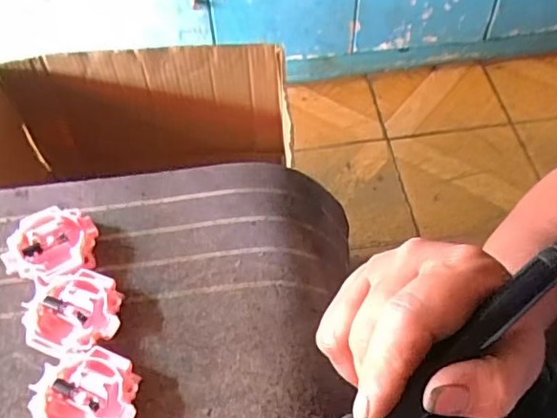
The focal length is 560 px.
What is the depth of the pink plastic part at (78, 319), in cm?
32.1
